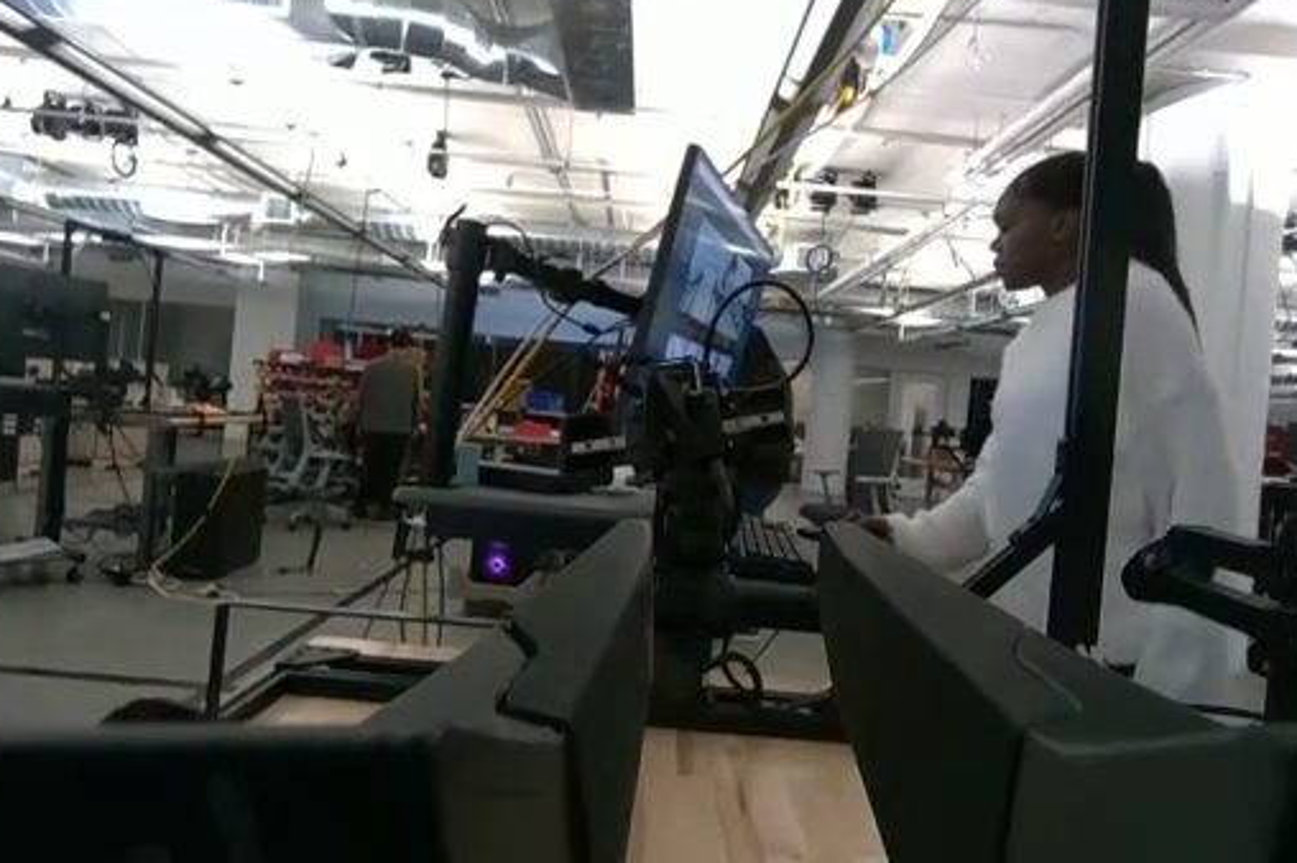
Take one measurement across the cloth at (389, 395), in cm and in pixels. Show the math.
Physical size ≈ 44.1 cm
Edge pixels: (389, 356), (389, 432)
Size in the image = 432 - 356 = 76 px
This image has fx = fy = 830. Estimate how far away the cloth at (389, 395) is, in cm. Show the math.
Depth = focal length × physical size / size in the image = 830 × 44.1 / 76 = 481.6 cm
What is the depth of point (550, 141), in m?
4.754
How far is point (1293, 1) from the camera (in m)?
3.478
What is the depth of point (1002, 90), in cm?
426.8
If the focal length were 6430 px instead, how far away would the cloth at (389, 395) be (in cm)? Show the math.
Depth = focal length × physical size / size in the image = 6430 × 44.1 / 76 = 3731.1 cm
